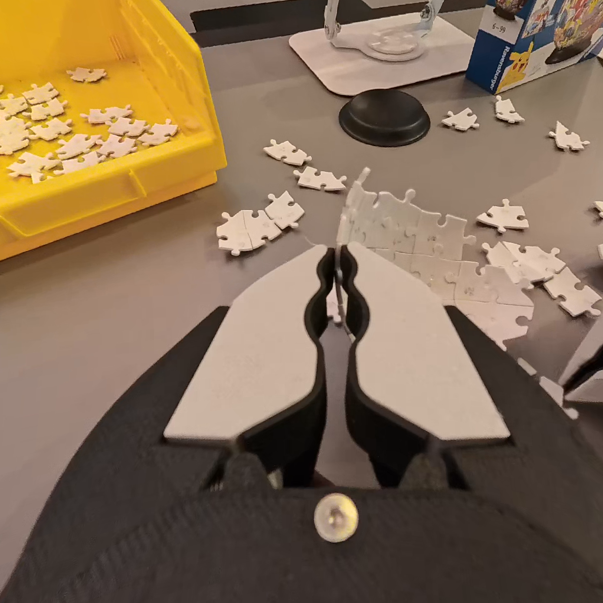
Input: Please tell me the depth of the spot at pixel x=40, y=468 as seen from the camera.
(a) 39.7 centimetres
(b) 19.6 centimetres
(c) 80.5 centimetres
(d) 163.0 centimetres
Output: b
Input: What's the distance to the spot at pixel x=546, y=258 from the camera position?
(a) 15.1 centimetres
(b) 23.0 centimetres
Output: b
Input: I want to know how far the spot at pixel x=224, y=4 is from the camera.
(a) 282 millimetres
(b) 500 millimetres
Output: b
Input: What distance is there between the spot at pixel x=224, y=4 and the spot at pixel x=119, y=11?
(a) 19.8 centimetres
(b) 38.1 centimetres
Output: a
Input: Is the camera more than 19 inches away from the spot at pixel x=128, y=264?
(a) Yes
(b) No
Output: b
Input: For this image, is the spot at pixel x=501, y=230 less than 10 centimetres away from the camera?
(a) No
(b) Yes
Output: a
